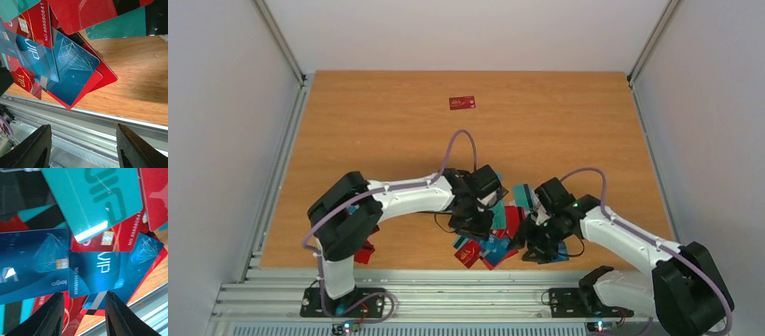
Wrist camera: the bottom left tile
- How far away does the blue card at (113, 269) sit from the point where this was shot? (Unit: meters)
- 0.120 m
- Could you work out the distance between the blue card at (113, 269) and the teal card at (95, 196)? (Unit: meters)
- 0.064 m
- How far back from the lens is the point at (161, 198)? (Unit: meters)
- 0.103 m
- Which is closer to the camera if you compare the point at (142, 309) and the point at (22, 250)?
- the point at (22, 250)
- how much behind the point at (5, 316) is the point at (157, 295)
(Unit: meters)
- 0.089 m
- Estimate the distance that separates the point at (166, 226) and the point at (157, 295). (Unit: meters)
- 0.117 m
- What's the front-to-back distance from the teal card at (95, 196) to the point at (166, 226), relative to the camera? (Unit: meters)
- 0.038 m
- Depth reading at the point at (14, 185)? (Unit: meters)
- 0.070 m
